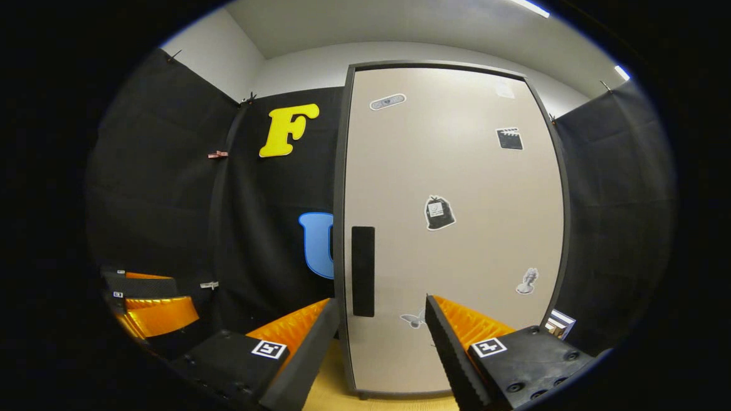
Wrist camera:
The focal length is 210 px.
1. Hey, which is nearer the camera, the spot at pixel (306, 191) or the cabinet at (452, 228)?
the cabinet at (452, 228)
2. Which is farther from the spot the photo was taken from, the spot at pixel (273, 205) or the spot at pixel (367, 314)?
the spot at pixel (273, 205)
3. Give the depth of the spot at pixel (424, 290) relative to the camera.
around 9.6 inches
4. camera distance: the spot at pixel (452, 111) less than the spot at pixel (478, 321)?
no
5. Distance from the spot at pixel (367, 314) to the cabinet at (452, 228)?
around 7.4 inches
6. I'm checking: the spot at pixel (441, 220) further than 4.6 inches from the camera?
yes
7. Could you work out the distance between the spot at pixel (478, 321) and the spot at pixel (306, 191)?
around 30.2 inches
